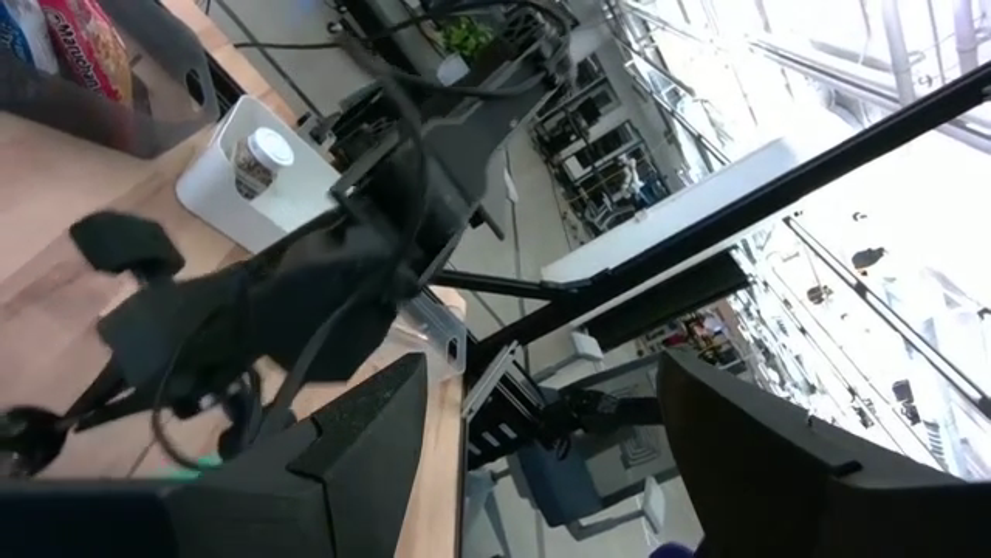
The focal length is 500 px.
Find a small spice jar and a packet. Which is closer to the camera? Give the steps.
Small spice jar: at (264, 152), depth ≈ 48.3 cm
Packet: at (87, 41), depth ≈ 39.7 cm
Comparison: 39.7 < 48.3
Closer: packet
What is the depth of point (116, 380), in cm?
29.8
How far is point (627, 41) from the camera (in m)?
4.656
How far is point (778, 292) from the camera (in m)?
4.389
